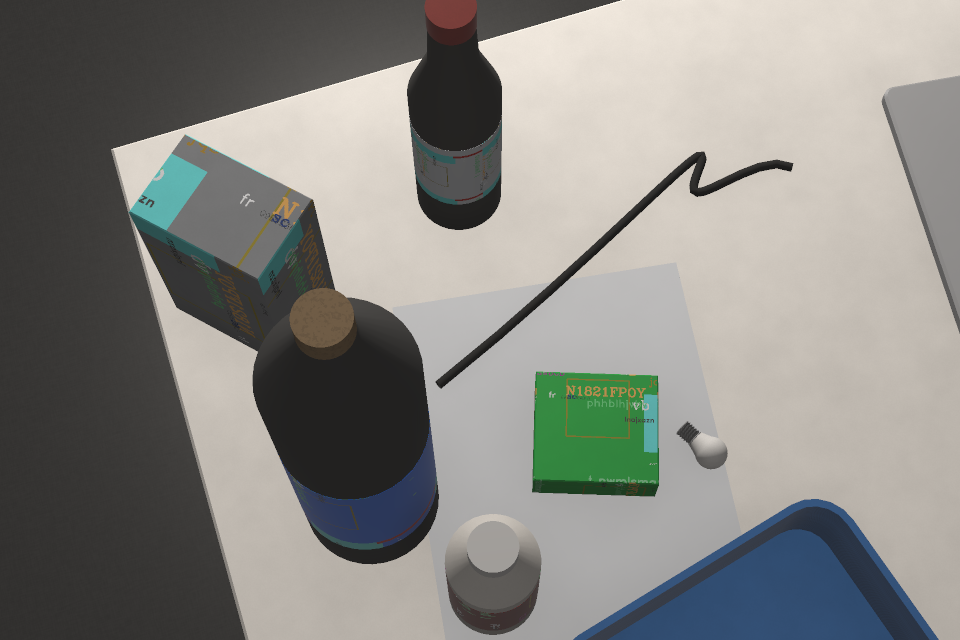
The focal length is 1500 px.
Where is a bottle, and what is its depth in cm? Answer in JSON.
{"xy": [493, 573], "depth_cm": 84.8}
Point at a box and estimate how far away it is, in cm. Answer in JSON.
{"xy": [230, 241], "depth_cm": 89.0}
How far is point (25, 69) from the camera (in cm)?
218.4
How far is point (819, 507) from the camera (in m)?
0.919
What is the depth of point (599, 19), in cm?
112.3
